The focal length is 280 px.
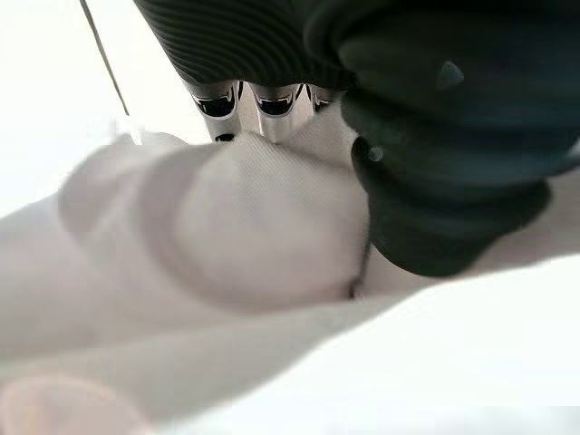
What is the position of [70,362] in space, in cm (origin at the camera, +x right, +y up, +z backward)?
(-8.4, -4.8, -10.6)

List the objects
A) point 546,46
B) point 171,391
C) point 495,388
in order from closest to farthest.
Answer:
point 546,46
point 495,388
point 171,391

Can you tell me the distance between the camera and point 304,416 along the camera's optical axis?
9.8 cm

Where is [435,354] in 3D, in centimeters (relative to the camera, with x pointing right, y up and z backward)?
(3.4, -3.0, -7.0)

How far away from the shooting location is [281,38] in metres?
0.055

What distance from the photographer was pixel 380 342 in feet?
0.253

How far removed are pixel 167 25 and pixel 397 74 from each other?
0.177 ft

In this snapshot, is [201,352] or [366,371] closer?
[366,371]

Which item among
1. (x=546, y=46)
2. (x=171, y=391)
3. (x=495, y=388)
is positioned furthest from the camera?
(x=171, y=391)

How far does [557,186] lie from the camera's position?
6.3 centimetres

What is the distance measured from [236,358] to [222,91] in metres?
0.090

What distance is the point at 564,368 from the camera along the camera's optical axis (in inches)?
2.38

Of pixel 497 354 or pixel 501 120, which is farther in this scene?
pixel 497 354

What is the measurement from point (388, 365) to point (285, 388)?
0.033m

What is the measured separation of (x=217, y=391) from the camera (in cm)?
9.6

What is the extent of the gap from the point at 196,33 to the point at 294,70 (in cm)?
2.2

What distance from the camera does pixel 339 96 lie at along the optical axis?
70mm

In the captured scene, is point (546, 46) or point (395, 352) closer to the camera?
point (546, 46)

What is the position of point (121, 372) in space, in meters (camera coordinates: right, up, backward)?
(-0.063, -0.051, -0.103)

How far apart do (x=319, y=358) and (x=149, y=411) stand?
62mm

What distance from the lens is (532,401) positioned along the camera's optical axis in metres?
0.062

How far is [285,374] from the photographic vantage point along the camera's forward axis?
88mm

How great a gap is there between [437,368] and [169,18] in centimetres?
10.1
